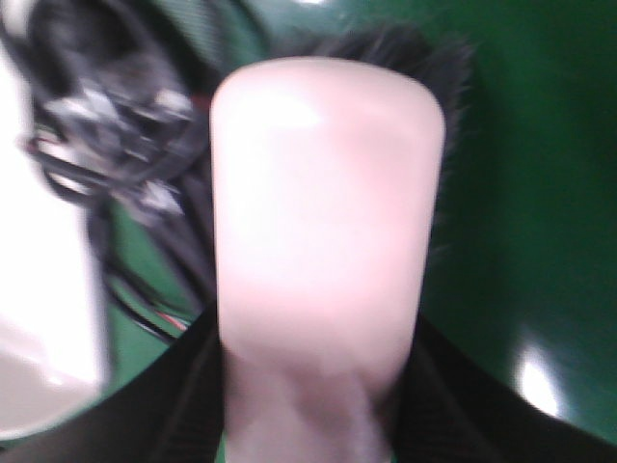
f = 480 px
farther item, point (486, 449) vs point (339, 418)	point (339, 418)
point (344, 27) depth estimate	117 mm
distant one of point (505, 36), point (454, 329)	point (454, 329)
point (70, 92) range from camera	129 mm
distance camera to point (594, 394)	150 mm
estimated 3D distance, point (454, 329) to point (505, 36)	87 mm
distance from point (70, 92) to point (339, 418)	107 mm
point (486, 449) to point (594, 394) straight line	115 mm
